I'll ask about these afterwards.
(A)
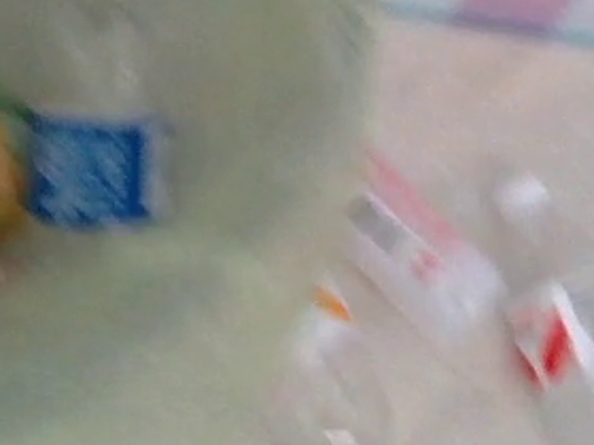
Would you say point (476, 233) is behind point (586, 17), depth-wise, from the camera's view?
No.
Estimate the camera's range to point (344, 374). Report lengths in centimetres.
43.7 centimeters.
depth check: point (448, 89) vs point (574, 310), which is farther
Point (448, 89).
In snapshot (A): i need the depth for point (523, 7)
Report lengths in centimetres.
62.2 centimeters.
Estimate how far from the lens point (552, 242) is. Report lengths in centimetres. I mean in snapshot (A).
54.7 centimeters.
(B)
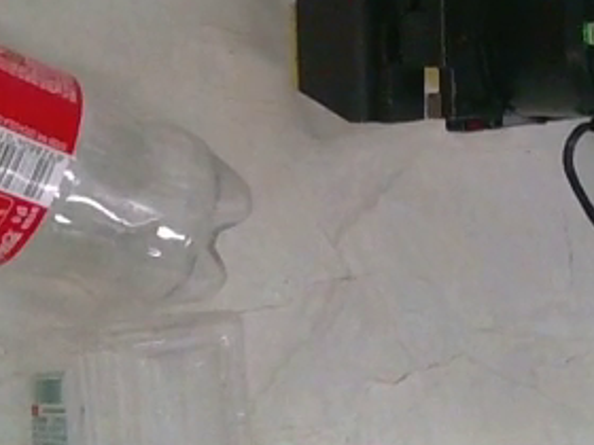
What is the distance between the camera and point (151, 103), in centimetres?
32.5 centimeters.
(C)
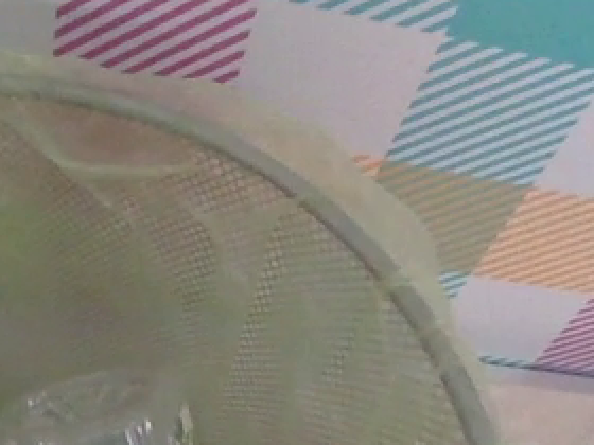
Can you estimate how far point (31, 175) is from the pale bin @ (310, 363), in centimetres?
10.8 centimeters.
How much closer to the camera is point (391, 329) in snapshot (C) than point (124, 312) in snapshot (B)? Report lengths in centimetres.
5.8 centimeters.
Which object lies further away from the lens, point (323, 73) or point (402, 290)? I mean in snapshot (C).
Point (323, 73).
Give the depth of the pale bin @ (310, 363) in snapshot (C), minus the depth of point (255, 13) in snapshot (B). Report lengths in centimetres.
-10.2 centimeters.
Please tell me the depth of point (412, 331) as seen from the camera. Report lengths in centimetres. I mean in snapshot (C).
24.0 centimeters.
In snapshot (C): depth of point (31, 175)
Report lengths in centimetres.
27.1 centimeters.
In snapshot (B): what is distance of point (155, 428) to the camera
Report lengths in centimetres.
24.3 centimeters.
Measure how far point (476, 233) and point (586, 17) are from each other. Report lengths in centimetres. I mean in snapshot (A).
22.7 centimeters.
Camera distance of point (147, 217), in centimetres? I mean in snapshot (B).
25.3 centimeters.
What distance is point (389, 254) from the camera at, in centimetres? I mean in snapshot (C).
24.7 centimeters.
